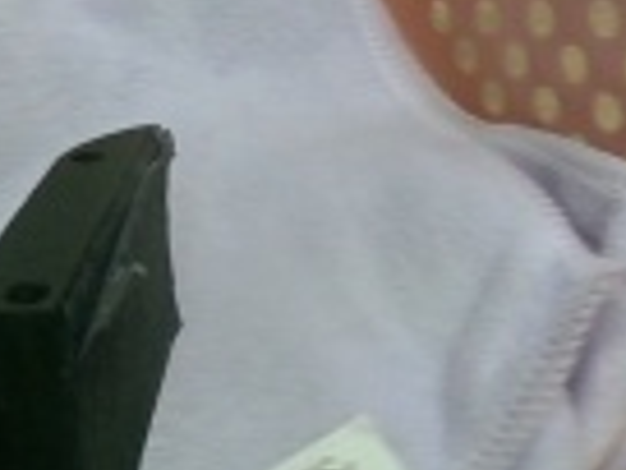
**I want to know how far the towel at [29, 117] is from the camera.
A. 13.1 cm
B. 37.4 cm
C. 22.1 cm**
C

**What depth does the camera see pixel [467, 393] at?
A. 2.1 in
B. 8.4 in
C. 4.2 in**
B

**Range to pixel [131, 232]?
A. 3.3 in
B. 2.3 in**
A

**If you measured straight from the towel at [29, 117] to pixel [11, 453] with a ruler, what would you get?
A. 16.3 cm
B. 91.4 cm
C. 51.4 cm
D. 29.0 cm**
A

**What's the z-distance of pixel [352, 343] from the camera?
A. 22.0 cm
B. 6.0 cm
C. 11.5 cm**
A

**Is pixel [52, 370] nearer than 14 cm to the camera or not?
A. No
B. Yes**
B

